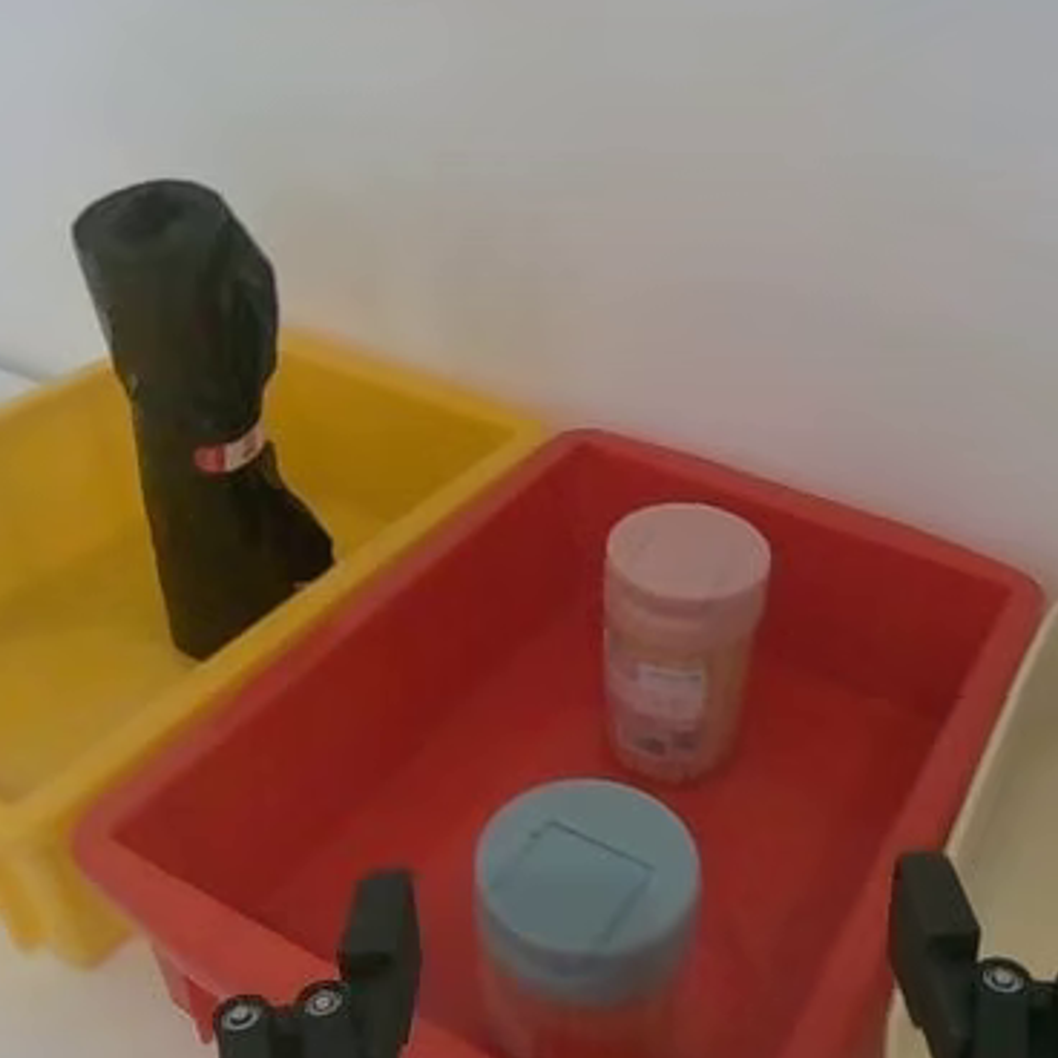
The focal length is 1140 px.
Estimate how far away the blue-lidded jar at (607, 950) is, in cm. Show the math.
Actual size ≈ 4.4 cm
Opposite edges: (482, 944), (686, 954)
Size in pixels = √((686 - 482)² + (954 - 944)²) = 204 px
Depth = focal length × actual size / size in pixels = 1140 × 4.4 / 204 = 24.6 cm
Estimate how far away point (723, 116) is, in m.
0.356
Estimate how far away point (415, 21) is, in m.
0.384
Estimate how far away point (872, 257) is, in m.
0.360
